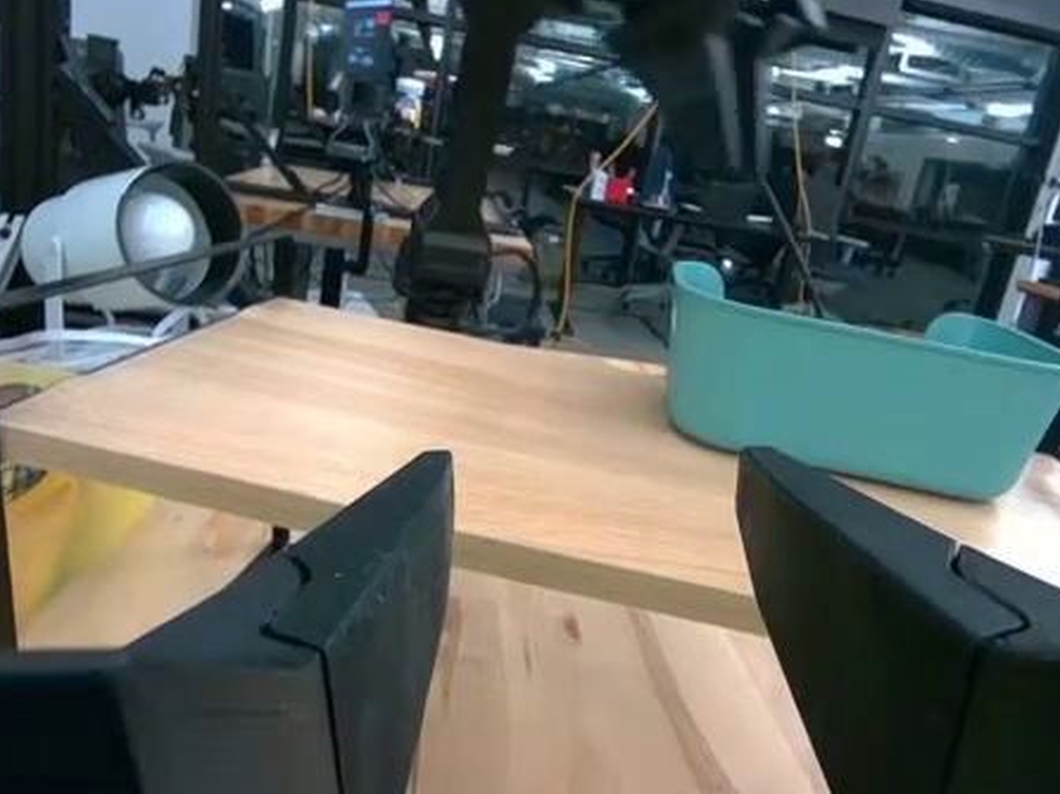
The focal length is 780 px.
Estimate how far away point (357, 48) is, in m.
2.775
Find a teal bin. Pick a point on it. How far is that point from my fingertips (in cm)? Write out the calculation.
Where the fingertips would meet: pixel (613, 496), depth ~ 10.9 cm
Teal bin: pixel (866, 402), depth ~ 29.4 cm
Forward = object depth - fingertip depth = 29.4 - 10.9 = 18.5 cm
Right of the fingertips ~ 11.4 cm
Down from the fingertips ~ -0.4 cm
Total distance = sqrt(forward**2 + right**2 + down**2) = sqrt(18.5**2 + 11.4**2 + (-0.4)**2) = 21.7 cm
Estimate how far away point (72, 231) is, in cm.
56.6
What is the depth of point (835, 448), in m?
0.304
